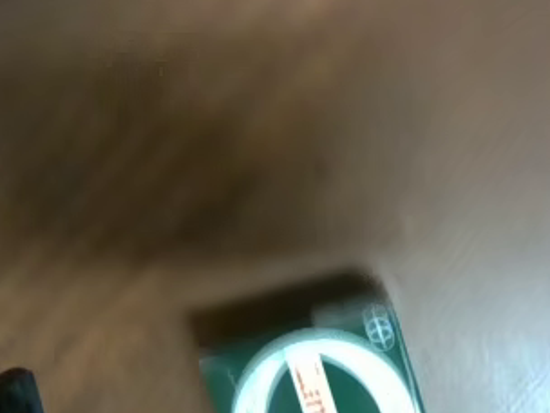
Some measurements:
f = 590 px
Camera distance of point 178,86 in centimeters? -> approx. 21.0 centimeters
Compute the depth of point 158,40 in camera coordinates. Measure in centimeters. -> approx. 21.0 centimeters
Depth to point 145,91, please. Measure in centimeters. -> approx. 21.1 centimeters
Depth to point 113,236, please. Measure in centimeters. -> approx. 21.4 centimeters
